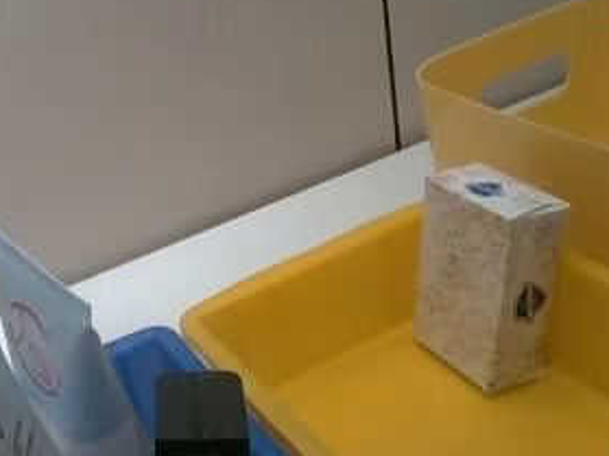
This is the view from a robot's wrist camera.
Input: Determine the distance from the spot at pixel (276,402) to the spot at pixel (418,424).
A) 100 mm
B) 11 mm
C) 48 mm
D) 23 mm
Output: A
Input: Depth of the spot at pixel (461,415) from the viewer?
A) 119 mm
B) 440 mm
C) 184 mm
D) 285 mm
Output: B
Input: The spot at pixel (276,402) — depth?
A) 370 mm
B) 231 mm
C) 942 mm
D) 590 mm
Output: A
